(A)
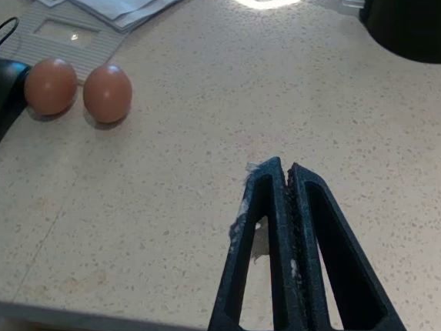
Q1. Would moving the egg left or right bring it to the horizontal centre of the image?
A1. right

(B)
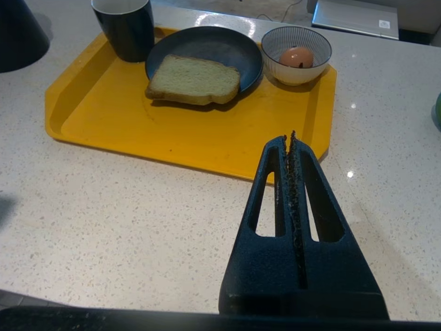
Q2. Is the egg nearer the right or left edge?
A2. right

